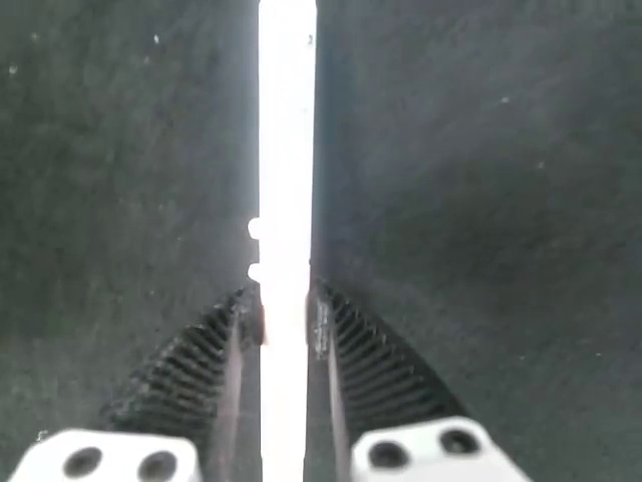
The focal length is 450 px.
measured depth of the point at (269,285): 12.9 centimetres
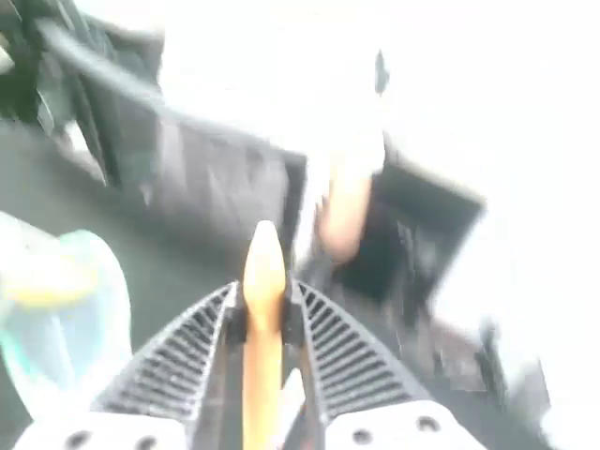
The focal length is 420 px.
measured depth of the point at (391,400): 8.1 centimetres
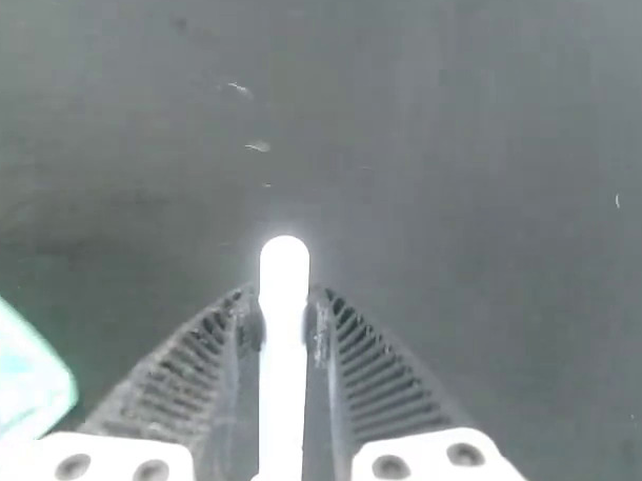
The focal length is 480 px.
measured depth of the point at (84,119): 28.5 centimetres
